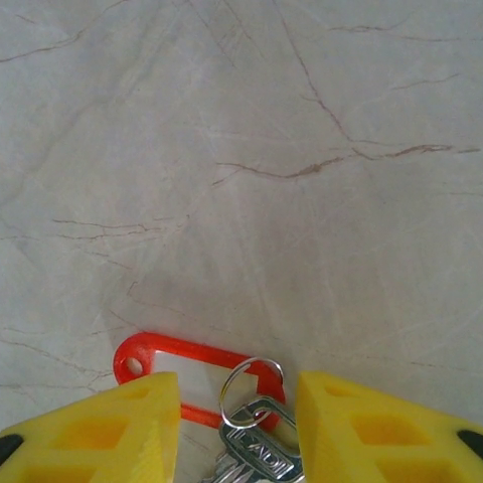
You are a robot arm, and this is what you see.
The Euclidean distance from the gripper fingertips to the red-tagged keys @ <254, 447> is 21 millimetres.
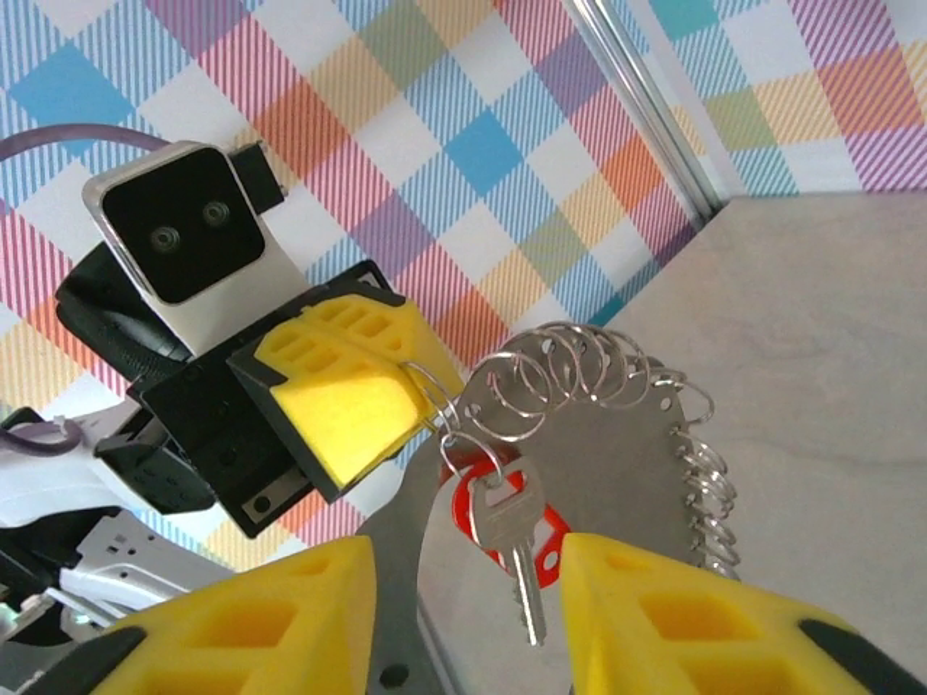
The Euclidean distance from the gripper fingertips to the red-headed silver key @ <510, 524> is 61 millimetres.
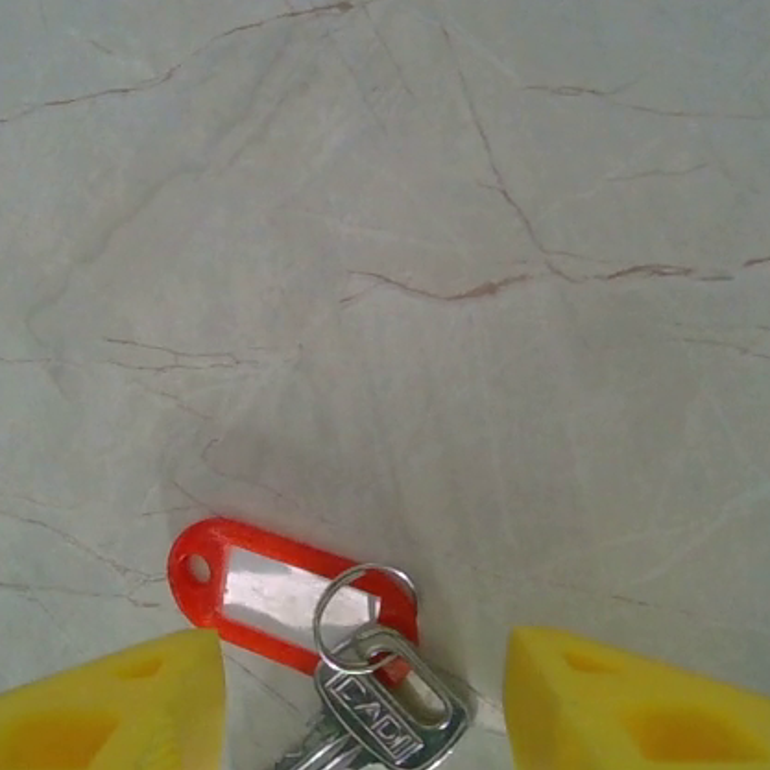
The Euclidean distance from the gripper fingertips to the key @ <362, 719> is 34 millimetres.
